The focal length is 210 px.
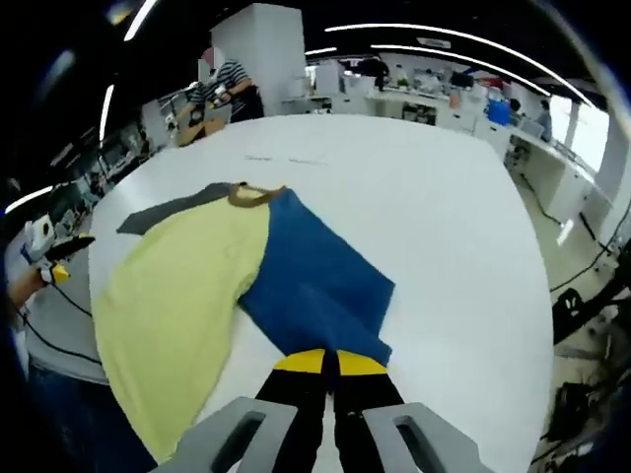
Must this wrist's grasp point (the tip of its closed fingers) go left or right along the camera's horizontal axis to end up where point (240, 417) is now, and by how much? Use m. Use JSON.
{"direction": "left", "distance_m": 0.039}

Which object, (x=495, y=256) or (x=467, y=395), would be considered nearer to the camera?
(x=467, y=395)

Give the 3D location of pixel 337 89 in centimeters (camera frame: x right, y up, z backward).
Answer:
(12.9, 188.9, -184.4)

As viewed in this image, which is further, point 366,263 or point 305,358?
point 366,263

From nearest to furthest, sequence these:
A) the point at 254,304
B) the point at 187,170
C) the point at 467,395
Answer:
the point at 467,395 < the point at 254,304 < the point at 187,170

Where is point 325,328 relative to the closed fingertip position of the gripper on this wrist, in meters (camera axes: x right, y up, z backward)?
(-0.012, 0.010, 0.006)

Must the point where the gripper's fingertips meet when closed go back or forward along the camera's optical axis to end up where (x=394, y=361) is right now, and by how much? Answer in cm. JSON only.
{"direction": "forward", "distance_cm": 3.3}

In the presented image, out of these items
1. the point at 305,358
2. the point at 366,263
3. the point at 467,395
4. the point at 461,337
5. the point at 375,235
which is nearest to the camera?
the point at 305,358

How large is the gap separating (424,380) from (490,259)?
0.19m

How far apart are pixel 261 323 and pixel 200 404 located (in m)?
0.11

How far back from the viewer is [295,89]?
200.9cm

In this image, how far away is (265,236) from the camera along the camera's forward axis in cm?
26.8

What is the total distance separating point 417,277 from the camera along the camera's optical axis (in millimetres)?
218

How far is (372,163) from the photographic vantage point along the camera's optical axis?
425 mm

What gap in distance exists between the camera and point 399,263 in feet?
0.77

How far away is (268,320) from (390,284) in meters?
0.13

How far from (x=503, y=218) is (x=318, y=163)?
40.3cm

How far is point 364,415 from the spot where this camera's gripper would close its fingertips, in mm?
75

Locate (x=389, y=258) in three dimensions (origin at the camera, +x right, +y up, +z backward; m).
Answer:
(0.075, -0.005, -0.240)

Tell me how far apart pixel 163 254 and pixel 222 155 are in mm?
488

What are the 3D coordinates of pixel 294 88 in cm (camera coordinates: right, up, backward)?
(-40.5, 209.9, -200.7)

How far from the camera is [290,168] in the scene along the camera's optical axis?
1.436 ft

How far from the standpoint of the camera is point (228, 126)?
1.12m

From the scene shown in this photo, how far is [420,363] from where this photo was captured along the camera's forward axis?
0.508 ft

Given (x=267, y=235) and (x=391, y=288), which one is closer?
(x=391, y=288)

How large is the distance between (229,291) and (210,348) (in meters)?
0.07

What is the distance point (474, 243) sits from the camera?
24.2 cm
